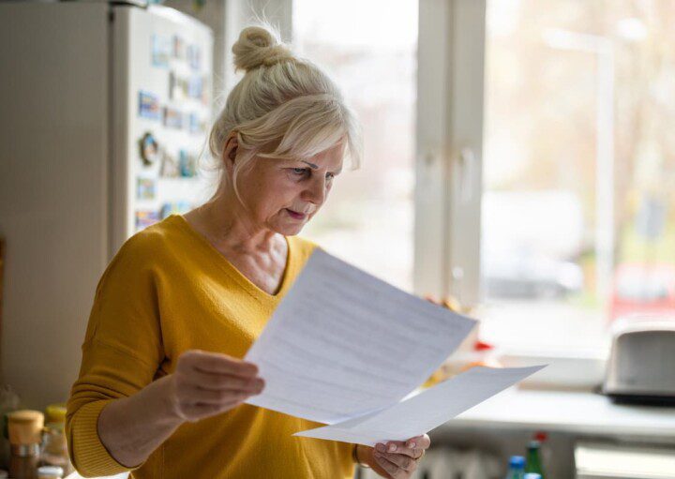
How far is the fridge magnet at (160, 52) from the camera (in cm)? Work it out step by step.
Endpoints: (161, 35), (161, 66)
Real size ≈ 7.2 cm
Size in pixels = 66 - 35 = 31 px
Focal length ≈ 820 px
Depth = focal length * real size / size in pixels = 820 * 7.2 / 31 = 190.5 cm
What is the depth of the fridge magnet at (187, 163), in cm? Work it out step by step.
Endpoints: (187, 150), (187, 177)
Real size ≈ 6.8 cm
Size in pixels = 177 - 150 = 27 px
Depth = focal length * real size / size in pixels = 820 * 6.8 / 27 = 206.5 cm
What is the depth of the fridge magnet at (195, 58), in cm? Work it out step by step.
Endpoints: (193, 44), (195, 69)
Real size ≈ 6.3 cm
Size in pixels = sqrt((195 - 193)^2 + (69 - 44)^2) = 25 px
Depth = focal length * real size / size in pixels = 820 * 6.3 / 25 = 206.6 cm
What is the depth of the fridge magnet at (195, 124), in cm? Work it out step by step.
Endpoints: (194, 112), (194, 133)
Real size ≈ 5.2 cm
Size in pixels = 133 - 112 = 21 px
Depth = focal length * real size / size in pixels = 820 * 5.2 / 21 = 203.0 cm
